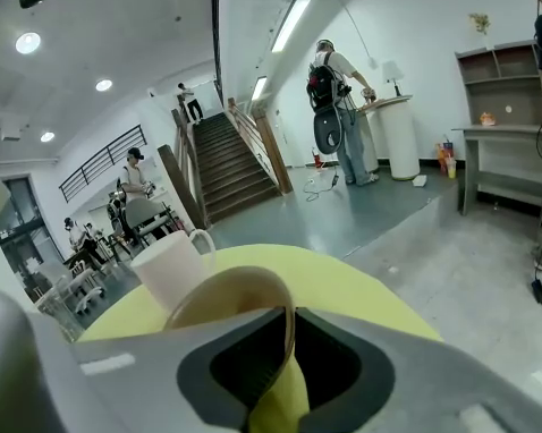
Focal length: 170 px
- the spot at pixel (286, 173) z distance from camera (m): 2.5
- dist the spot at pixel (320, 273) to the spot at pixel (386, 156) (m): 2.4
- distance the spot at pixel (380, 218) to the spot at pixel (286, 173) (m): 1.7
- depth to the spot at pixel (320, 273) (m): 0.2
